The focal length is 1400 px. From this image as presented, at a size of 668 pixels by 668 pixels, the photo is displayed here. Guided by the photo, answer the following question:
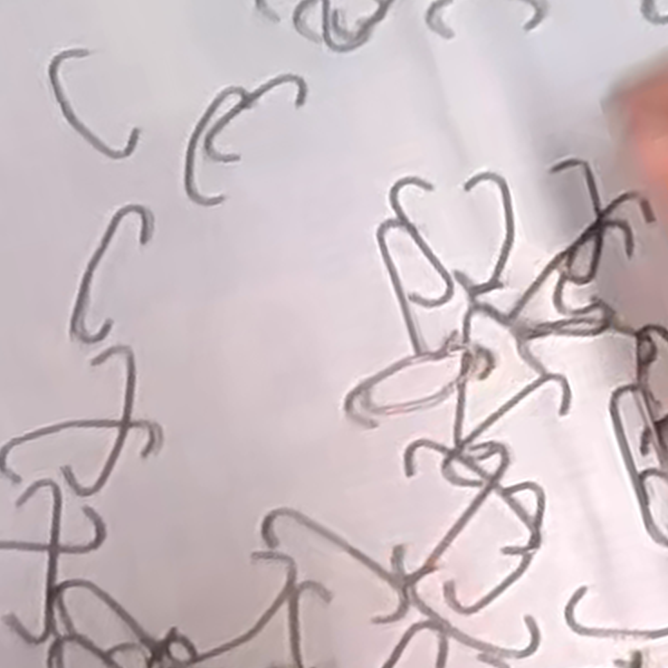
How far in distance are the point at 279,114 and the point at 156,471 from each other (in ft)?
0.352

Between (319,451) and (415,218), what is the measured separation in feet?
0.232

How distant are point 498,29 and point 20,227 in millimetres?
146

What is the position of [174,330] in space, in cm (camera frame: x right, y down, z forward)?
(-4.3, -0.1, 37.4)

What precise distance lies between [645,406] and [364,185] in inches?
3.76

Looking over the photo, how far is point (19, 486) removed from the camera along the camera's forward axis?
1.173 ft

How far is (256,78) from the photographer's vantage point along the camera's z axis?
1.305ft

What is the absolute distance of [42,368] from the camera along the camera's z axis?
0.369 m

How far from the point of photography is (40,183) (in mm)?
384

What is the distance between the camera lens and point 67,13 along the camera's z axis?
400 mm

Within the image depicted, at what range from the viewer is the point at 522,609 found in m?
0.357

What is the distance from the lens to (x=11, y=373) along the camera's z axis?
368mm

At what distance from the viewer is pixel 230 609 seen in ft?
1.157

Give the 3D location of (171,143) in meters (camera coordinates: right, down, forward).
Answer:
(-0.045, -0.053, 0.390)

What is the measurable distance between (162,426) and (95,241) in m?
0.055

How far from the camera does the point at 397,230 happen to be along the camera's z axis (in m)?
0.386

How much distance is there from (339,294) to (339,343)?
0.014 meters

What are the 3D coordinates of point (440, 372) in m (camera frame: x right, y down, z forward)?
(0.028, 0.010, 0.374)
